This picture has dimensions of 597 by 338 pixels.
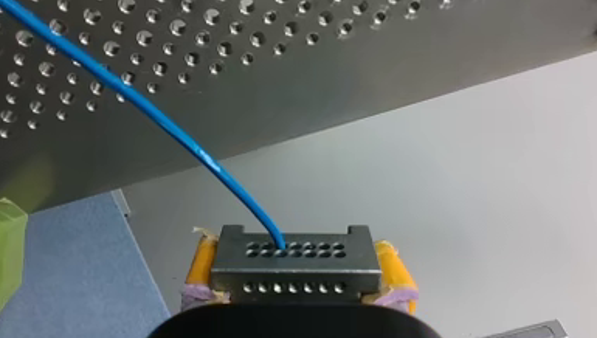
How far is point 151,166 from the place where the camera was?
32.5 centimetres

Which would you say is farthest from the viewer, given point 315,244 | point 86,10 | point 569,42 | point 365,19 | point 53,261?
point 53,261

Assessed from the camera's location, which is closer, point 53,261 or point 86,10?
point 86,10

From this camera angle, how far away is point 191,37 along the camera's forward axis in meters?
0.27

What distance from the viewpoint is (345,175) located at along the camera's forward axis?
67.6cm

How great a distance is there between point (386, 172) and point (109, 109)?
0.46 metres

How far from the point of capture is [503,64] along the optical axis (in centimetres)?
30.6

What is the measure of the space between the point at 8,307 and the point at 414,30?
0.50m

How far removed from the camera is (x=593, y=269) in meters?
0.66

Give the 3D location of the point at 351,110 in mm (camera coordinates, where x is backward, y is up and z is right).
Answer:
(-315, 39, 35)

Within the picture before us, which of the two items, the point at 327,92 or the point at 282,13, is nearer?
the point at 282,13

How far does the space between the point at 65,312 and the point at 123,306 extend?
0.198ft

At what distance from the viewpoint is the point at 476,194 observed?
0.69m

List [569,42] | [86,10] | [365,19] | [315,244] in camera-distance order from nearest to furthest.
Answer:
[315,244] → [86,10] → [365,19] → [569,42]

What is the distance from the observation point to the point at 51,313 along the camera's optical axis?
509 mm

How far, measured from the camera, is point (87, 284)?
20.18 inches

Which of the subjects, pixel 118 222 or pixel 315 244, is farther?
pixel 118 222

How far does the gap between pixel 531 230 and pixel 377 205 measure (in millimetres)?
233

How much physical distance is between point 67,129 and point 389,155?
18.39 inches

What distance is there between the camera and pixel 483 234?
2.279 feet

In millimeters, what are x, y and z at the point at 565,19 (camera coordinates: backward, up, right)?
(-290, 91, 162)

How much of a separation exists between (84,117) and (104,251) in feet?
0.86

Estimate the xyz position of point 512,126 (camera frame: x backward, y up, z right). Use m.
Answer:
(-0.655, 0.059, 0.295)
